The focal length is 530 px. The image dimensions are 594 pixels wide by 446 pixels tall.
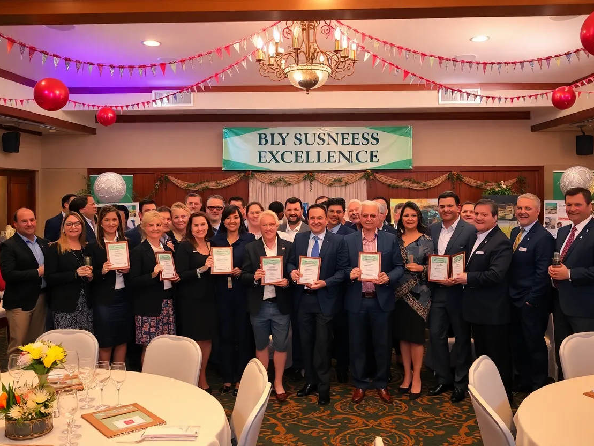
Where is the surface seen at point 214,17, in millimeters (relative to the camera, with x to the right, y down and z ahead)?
(-652, -1624, 4244)

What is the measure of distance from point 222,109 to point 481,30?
182 inches

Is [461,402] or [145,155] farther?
[145,155]

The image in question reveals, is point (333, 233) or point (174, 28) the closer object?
point (333, 233)

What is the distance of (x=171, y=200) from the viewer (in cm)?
1050

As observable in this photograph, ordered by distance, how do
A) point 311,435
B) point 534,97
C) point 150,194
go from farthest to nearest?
1. point 150,194
2. point 534,97
3. point 311,435

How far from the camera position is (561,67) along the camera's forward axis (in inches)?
312

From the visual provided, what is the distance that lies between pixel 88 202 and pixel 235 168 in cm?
414

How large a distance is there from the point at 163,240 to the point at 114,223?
0.63m

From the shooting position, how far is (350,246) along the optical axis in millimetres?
4695

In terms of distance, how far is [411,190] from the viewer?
10.2 m

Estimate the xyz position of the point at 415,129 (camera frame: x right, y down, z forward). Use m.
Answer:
(2.26, -1.78, 10.18)

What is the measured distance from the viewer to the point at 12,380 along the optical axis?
9.68 ft

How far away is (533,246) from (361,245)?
4.85 ft

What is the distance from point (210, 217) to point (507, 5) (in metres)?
3.35

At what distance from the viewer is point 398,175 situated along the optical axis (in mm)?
10198

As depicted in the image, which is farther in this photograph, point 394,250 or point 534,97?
point 534,97

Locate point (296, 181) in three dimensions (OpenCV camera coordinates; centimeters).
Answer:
(-1, -79, 1026)

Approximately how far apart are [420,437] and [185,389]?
204cm

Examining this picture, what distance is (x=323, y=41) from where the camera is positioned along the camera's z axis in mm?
6827

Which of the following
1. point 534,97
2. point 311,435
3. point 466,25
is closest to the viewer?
point 311,435

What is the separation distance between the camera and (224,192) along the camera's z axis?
10412mm

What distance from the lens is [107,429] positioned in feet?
7.73
